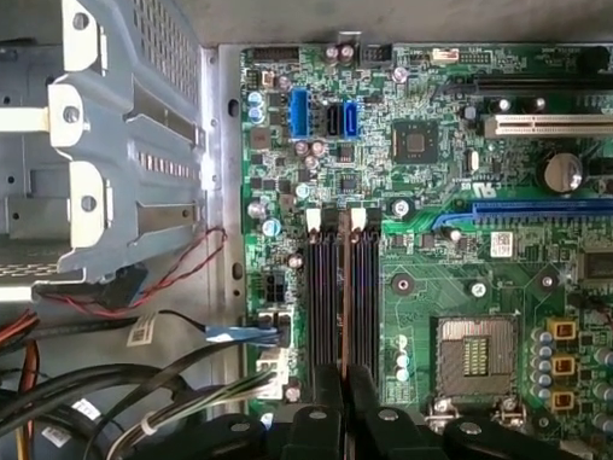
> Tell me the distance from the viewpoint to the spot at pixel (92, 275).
115 millimeters
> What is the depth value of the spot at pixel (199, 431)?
104 millimeters
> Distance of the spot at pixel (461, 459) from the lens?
102 millimeters
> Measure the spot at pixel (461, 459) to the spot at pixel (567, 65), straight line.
215 millimeters
